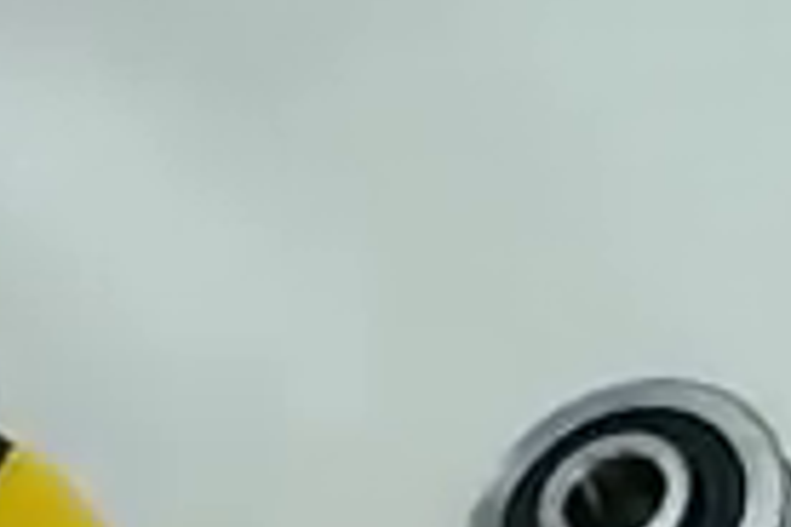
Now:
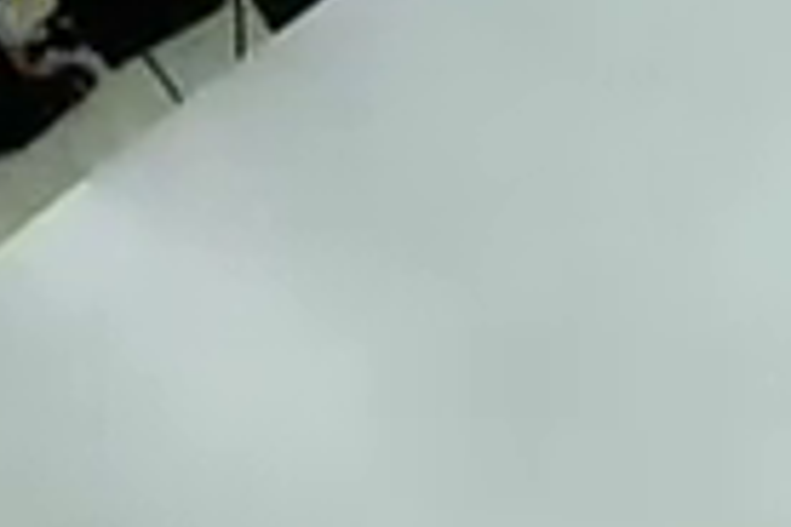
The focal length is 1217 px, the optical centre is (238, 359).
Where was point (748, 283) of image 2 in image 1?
[525, 20]
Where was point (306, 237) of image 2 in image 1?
[111, 34]
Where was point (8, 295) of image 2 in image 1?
out of view
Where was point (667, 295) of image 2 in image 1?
[445, 40]
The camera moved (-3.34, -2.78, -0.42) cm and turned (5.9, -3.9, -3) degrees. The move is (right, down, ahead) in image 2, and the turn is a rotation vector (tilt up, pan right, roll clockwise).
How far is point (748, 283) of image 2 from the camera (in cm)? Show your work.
In image 1: (525, 20)
Lens distortion: too large to triangulate
Depth by eye ~ 26.7 cm
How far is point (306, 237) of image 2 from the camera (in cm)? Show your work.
In image 1: (111, 34)
Lens distortion: too large to triangulate
Depth by eye ~ 41.2 cm
